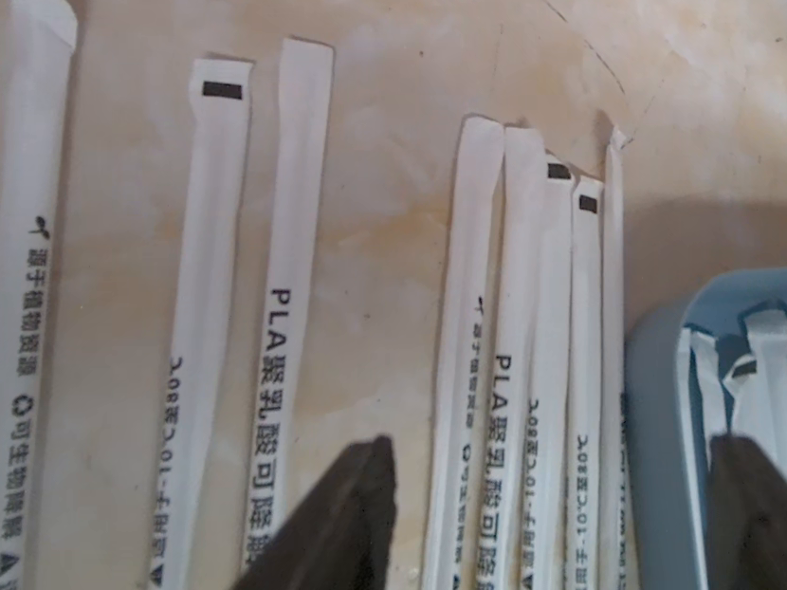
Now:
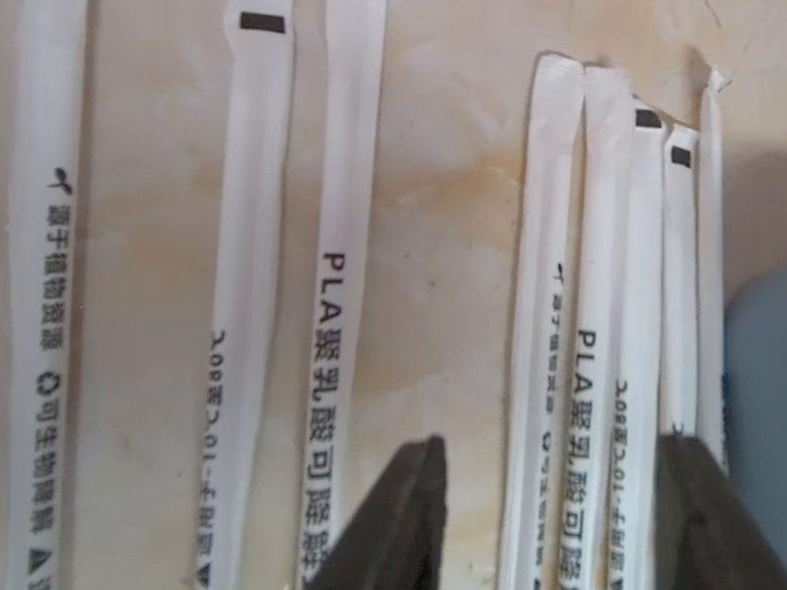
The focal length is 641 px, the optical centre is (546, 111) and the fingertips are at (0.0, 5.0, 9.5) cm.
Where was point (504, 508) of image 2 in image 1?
[428, 514]
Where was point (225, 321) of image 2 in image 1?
[182, 349]
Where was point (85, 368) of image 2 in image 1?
[55, 392]
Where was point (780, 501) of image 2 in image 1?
[667, 506]
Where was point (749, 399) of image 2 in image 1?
[643, 415]
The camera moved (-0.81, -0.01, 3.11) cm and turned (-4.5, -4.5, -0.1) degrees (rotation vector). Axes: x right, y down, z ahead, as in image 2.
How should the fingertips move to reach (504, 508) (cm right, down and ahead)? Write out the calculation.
In image 1: (428, 514)
Lens distortion: small
Without the rotation = (428, 514) rotated by (4.5, 4.5, 0.1) degrees = (483, 443)
Parallax in y = 443 - 508 = -65 px
Pixels from centre = 443 - 111 = 332 px
Depth = (focal length · move down - pixels from centre · move ahead) / parallax = (641 · (-0.01) - 332 · 3.11) / (-65) = (-6.41 - 1032.52) / (-65) = -1038.93 / (-65) = 16.0 cm
Right of the camera ≈ -1.1 cm
Down from the camera ≈ 9.3 cm
From the fingertips = (right, down, depth) - fingertips = (-1.1, 9.3, 16.0) - (0.0, 5.0, 9.5) = (-1.1, 4.3, 6.5) cm
Would closing now pinch that exact spot? no
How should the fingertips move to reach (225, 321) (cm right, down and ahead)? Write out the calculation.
In image 1: (182, 349)
Lens distortion: small, but non-square pixels can throw off triangulation
Depth by eye ≈ 13.9 cm
Right of the camera ≈ -7.0 cm
Down from the camera ≈ 4.3 cm
From the fingertips = (right, down, depth) - fingertips = (-7.0, 4.3, 13.9) - (0.0, 5.0, 9.5) = (-7.0, -0.7, 4.4) cm
Would closing now pinch that exact spot? no
